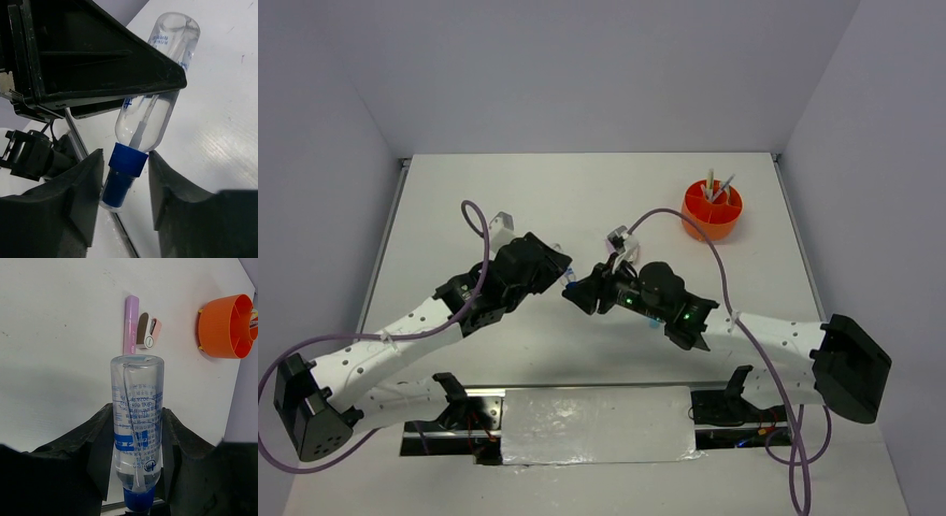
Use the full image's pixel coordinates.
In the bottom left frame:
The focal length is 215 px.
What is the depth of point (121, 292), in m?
0.362
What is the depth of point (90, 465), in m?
0.081
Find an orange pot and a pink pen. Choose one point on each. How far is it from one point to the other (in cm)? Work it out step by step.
Orange pot: at (226, 326), depth ≈ 45.5 cm
Pink pen: at (131, 325), depth ≈ 36.6 cm
Offset across the image ≈ 19.7 cm
Depth offset = 45.5 - 36.6 = 8.9 cm
Straight-line distance = √(offset across the image² + depth offset²) = √(19.7² + 8.9²) = 21.6 cm
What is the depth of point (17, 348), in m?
0.263
